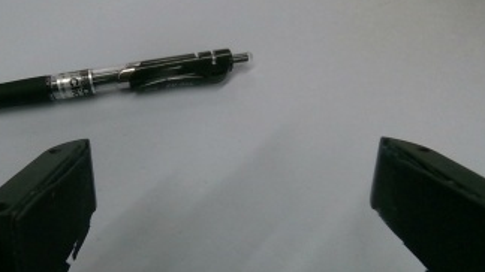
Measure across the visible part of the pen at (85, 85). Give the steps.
Actual span ≈ 1.2 cm
Edges: (83, 69), (87, 96)
Span in the image = √((87 − 83)² + (96 − 69)²) = 27 px
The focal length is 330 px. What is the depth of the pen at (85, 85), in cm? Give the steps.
Depth = focal length × actual span ÷ span in the image = 330 × 1.2 ÷ 27 = 14.7 cm
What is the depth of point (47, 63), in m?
0.16
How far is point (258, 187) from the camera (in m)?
0.14
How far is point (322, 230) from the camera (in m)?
0.13
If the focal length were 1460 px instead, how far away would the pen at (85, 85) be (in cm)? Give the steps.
Depth = focal length × actual span ÷ span in the image = 1460 × 1.2 ÷ 27 = 64.9 cm
